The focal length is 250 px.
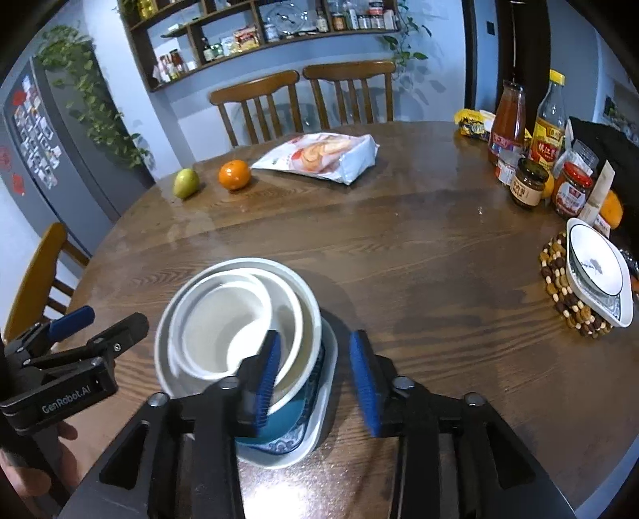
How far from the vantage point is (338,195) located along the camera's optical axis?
36.0 centimetres

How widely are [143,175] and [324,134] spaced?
130.1 cm

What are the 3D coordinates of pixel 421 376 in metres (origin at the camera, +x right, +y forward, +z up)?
(0.091, 0.189, -0.090)

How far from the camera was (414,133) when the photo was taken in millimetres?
474

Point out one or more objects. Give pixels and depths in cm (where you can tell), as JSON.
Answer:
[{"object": "beaded trivet", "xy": [559, 280]}, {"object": "snack bag", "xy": [320, 158], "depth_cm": 34.9}, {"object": "teal bowl", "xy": [286, 423], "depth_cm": 15.7}, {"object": "pear", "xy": [186, 183], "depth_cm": 42.6}]

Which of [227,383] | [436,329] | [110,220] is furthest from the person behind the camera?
[110,220]

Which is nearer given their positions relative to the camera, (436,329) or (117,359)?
(436,329)

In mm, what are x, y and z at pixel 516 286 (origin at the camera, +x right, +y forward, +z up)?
(230, 216, -15)

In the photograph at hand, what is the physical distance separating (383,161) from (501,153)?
225 mm

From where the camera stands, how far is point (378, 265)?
26.9cm

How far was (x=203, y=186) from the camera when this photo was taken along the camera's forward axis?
1.554ft

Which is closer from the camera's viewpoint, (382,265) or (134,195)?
(382,265)

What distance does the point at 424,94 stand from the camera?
3.407ft

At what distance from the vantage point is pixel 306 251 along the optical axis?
0.301m

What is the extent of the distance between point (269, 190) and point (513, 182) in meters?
0.412

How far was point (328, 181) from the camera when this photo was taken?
0.388m

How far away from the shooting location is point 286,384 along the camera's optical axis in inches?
5.62

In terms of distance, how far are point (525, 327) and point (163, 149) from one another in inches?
62.42
